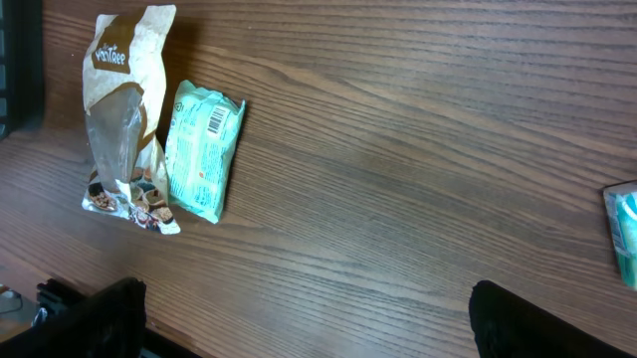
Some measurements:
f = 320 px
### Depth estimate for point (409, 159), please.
That's 28.1 cm.

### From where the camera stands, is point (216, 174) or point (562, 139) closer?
That would be point (562, 139).

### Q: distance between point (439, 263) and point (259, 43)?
It comes to 26.3 cm.

